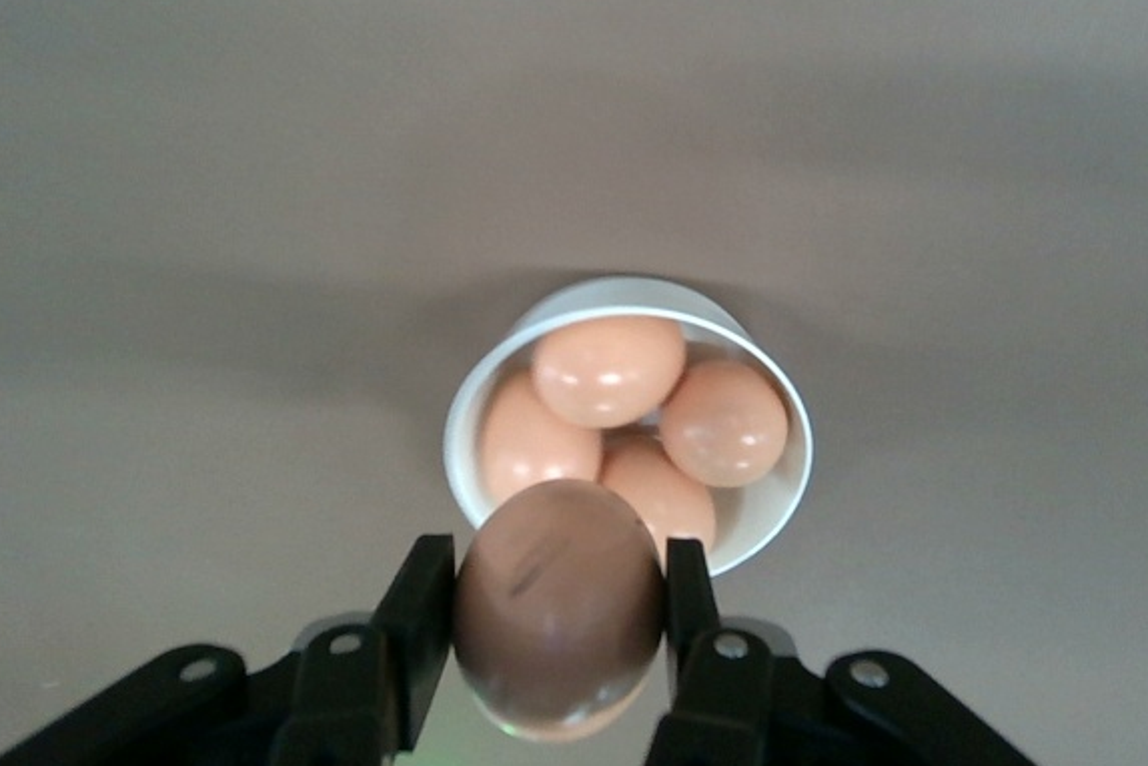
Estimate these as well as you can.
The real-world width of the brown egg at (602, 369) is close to 4.6 centimeters.
